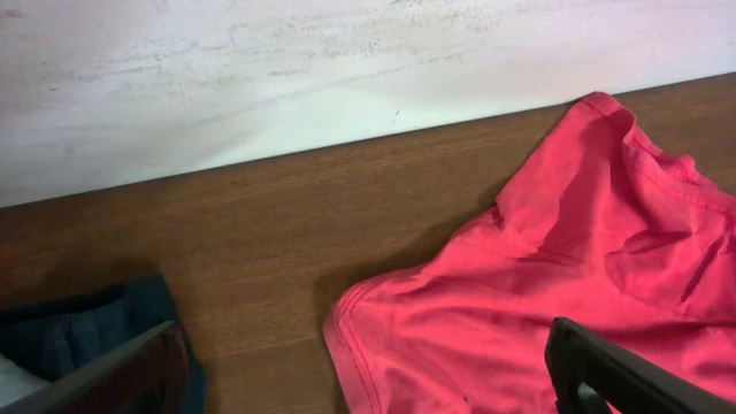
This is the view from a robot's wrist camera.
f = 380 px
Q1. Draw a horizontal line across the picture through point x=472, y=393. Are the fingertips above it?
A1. yes

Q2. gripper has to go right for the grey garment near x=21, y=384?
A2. no

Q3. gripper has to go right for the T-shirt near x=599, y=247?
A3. yes

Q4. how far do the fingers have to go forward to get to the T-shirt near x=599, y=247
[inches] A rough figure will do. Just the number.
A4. 7

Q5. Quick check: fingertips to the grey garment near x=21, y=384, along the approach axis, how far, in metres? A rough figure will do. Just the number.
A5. 0.07

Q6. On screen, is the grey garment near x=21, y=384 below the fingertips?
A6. yes

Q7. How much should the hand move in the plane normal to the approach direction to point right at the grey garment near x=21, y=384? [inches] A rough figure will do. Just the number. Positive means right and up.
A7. -8, -4

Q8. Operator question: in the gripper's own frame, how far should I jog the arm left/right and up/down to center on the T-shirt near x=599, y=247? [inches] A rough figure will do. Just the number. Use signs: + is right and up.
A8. 7, -3

